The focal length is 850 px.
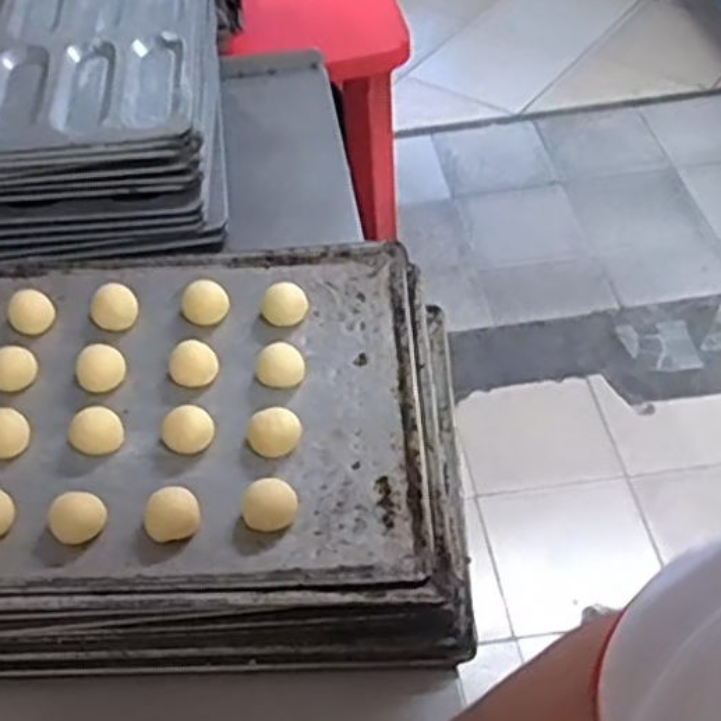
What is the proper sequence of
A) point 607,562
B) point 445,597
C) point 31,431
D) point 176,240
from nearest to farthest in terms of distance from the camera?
point 445,597 < point 31,431 < point 176,240 < point 607,562

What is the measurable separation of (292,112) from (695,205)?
1.62 metres

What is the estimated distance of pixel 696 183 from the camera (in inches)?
96.46

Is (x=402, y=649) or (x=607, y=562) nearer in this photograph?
(x=402, y=649)

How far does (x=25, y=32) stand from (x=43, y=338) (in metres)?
0.37

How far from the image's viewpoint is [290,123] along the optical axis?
1.09 meters

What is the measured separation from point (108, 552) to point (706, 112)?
2490 millimetres

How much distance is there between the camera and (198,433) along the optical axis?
0.64 meters

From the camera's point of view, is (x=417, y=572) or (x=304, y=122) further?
(x=304, y=122)

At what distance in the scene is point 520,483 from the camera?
1695 millimetres

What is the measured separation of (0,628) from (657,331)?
1.73 metres

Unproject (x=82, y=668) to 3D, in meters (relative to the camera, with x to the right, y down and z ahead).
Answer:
(-0.198, 0.220, 0.572)

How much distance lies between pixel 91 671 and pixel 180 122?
477 millimetres

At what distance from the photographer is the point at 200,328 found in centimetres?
72.0

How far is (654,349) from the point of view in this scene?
195.1 centimetres

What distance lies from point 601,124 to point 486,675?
69.84 inches

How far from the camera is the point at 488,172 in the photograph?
8.096ft

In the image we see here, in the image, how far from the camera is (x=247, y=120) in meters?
1.11

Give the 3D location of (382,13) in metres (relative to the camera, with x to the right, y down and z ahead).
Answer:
(0.036, -0.619, 1.607)

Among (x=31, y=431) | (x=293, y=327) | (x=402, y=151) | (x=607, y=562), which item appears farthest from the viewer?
(x=402, y=151)

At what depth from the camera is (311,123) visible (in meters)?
1.06

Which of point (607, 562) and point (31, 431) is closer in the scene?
point (31, 431)

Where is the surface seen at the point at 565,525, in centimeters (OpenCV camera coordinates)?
(39.8, 32.3, 165.2)
